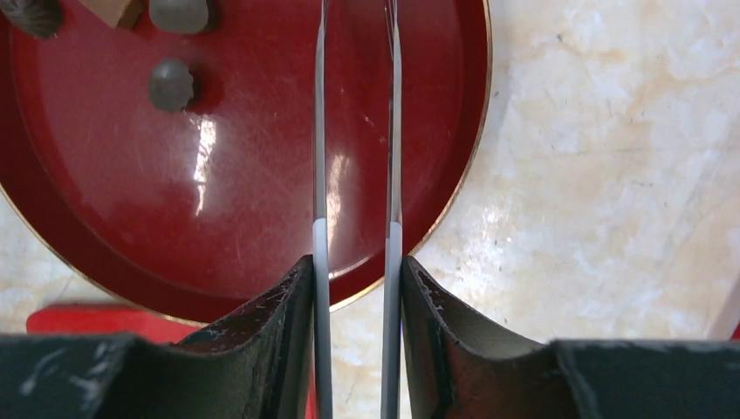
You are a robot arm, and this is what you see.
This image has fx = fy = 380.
Projected onto the approach axis, the distance from the fingertips to the round dark red plate at column 165, row 196 comes to 86mm.
The sideways correction needed to align the end effector with the round dark red plate at column 165, row 196 is 130mm to the left.
